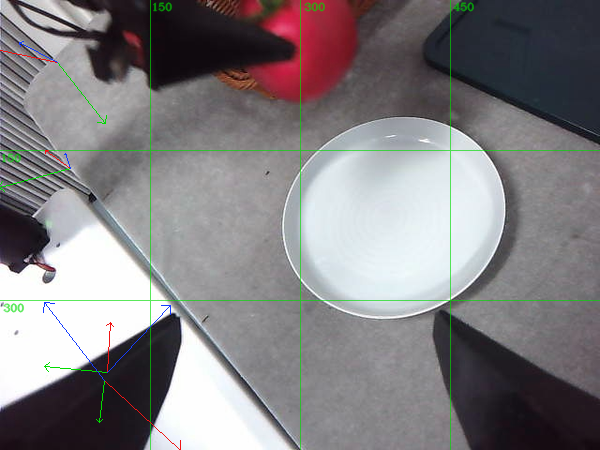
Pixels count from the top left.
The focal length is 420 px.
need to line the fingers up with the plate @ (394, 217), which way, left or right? right
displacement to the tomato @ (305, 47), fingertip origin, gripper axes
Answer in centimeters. 0.1cm to the left, then 7.9cm up, then 17.6cm forward
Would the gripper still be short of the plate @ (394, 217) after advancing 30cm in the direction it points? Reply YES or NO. NO
